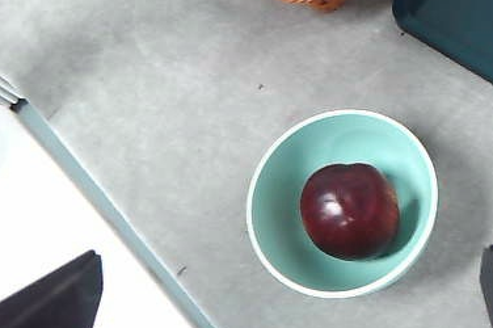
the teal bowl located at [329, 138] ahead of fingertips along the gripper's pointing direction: 265 mm
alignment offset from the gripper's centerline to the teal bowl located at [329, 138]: 25 mm to the right and 82 mm down
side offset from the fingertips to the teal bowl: 25 mm to the right
